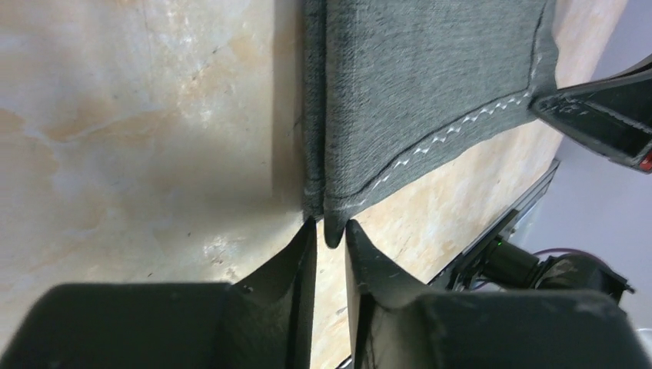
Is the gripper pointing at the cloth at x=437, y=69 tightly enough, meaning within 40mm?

no

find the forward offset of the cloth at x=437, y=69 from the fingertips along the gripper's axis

0.08m forward.

